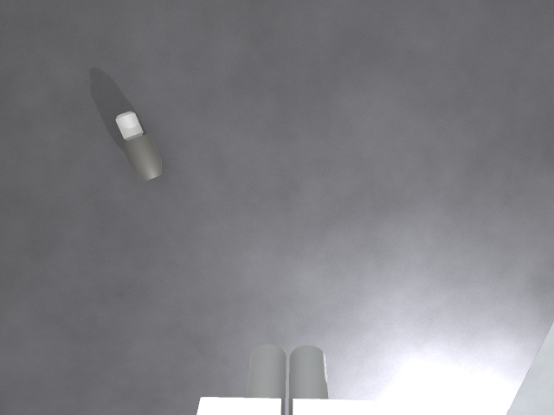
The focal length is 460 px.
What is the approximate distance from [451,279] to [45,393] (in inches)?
10.26

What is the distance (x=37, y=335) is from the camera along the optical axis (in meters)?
0.277

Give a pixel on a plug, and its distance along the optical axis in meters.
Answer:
(138, 148), 0.243 meters

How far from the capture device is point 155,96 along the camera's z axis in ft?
0.833

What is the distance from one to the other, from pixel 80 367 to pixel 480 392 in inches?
10.23

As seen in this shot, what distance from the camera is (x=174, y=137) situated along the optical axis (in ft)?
0.850

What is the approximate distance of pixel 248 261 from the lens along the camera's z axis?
0.276 metres

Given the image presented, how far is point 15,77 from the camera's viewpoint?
24.8 centimetres

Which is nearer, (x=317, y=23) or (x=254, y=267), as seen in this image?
(x=317, y=23)

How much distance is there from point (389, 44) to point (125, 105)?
0.151m

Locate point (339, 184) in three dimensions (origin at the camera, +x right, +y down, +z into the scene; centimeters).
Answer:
(3.7, -1.4, 27.0)

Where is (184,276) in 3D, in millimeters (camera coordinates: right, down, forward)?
(-55, 41, 275)

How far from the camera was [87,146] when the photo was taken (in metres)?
0.257

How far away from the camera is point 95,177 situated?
0.855ft

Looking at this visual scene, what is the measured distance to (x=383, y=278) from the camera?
0.284 meters

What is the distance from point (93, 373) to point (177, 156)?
144 mm
